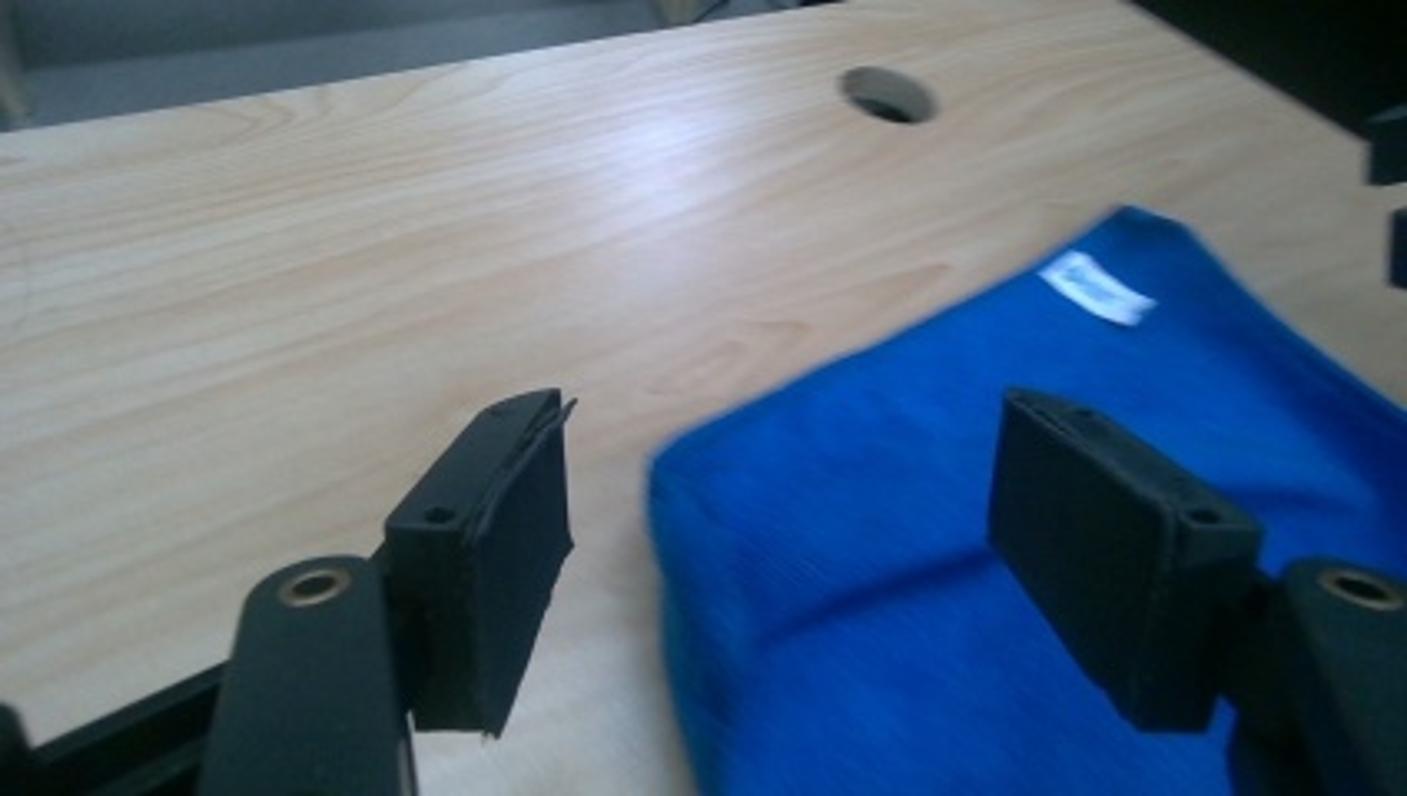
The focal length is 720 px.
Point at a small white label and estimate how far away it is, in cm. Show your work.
Pixel: (1076, 276)
Opposite edges: (1056, 261), (1141, 319)
Apparent span = sqrt((1141 - 1056)^2 + (319 - 261)^2) = 103 px
Physical span ≈ 3.8 cm
Distance = focal length * physical span / apparent span = 720 * 3.8 / 103 = 26.6 cm
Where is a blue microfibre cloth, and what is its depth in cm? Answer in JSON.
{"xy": [877, 674], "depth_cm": 17.4}
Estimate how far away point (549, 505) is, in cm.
9.1
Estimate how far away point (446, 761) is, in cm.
15.1
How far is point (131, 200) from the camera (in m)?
0.230
